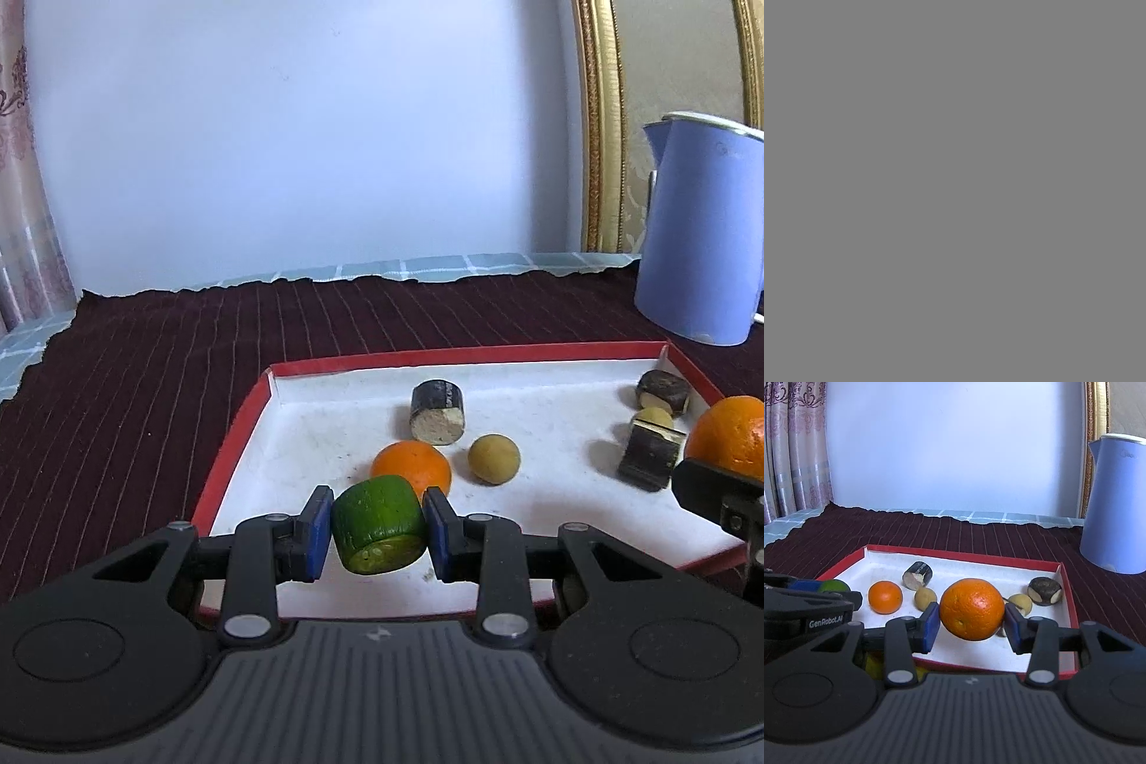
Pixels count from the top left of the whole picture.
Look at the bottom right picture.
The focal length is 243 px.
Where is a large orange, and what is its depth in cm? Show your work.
Position in the image: (971, 609)
Edge pixels: (939, 609), (1004, 609)
Apparent span = 1004 - 939 = 65 px
True span ≈ 3.7 cm
Distance = focal length × true span / apparent span = 243 × 3.7 / 65 = 13.8 cm
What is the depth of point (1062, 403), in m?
0.684
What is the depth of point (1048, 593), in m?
0.281
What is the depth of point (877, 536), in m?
0.514
